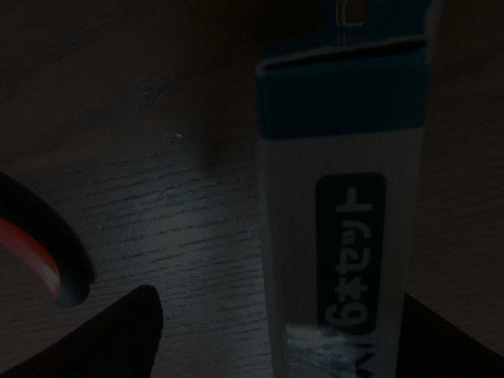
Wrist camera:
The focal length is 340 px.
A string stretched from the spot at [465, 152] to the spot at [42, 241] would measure 159 millimeters.
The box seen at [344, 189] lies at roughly 43 millimeters from the camera.
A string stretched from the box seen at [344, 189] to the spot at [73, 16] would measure 104 millimeters.
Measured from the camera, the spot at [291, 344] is 56 millimeters away.
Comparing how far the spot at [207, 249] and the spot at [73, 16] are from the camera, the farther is the spot at [207, 249].
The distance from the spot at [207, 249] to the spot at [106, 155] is 52 millimeters.
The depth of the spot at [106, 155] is 122 millimeters.
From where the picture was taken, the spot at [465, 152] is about 119 millimeters away.
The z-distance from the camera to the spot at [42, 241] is 129 millimeters.
